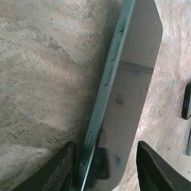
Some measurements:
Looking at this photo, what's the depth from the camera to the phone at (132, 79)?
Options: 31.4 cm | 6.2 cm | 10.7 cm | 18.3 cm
10.7 cm
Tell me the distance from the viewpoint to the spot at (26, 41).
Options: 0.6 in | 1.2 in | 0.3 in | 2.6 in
2.6 in
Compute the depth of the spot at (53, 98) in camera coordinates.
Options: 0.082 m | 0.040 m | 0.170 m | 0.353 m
0.082 m
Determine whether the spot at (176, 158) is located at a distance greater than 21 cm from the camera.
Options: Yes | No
Yes
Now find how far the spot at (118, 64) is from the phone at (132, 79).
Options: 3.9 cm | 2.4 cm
2.4 cm
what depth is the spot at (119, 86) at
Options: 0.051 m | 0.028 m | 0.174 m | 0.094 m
0.094 m
